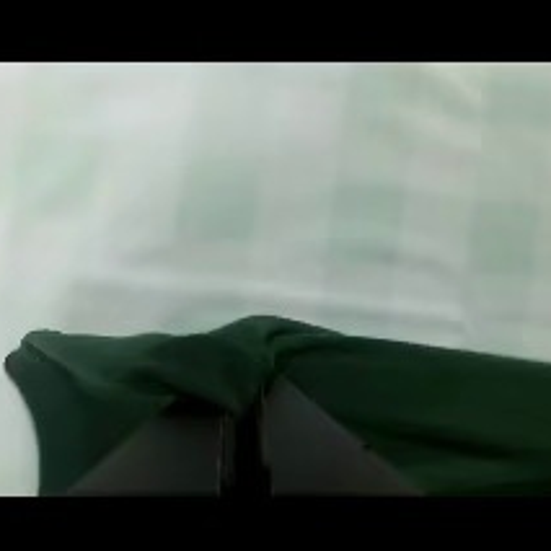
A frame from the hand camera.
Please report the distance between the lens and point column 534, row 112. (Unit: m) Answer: 0.339m
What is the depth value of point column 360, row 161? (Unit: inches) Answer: 12.7in
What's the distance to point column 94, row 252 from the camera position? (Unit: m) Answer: 0.302m
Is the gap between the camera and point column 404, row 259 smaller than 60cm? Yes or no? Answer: yes
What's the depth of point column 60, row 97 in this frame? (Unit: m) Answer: 0.298m
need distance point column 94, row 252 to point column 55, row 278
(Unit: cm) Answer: 2.3cm
